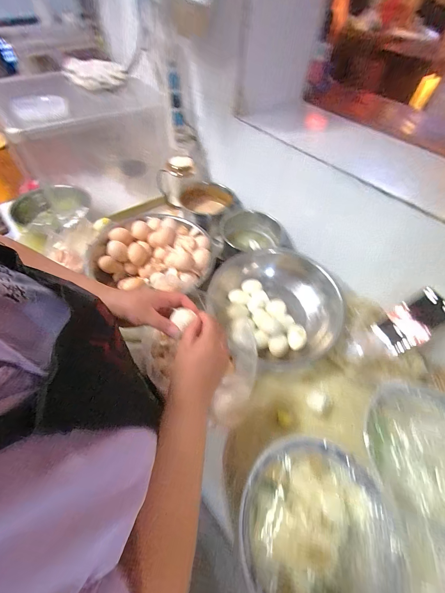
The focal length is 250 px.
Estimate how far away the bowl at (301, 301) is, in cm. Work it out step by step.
Endpoints: (210, 304), (345, 304)
True span ≈ 32.0 cm
Span in pixels = 345 − 210 = 135 px
Distance from the camera = focal length × true span / span in pixels = 250 × 32.0 / 135 = 59.3 cm
